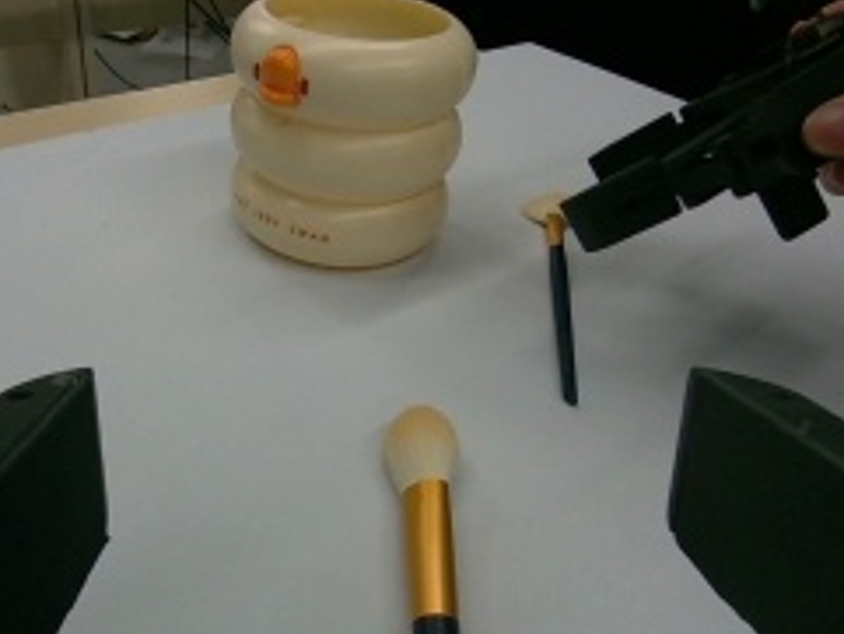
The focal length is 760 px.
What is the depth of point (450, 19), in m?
0.321
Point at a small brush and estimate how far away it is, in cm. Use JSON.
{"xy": [418, 436], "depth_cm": 24.4}
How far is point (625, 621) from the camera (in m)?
0.215
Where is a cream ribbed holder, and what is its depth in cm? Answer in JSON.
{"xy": [351, 54], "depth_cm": 28.2}
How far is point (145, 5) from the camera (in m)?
1.623
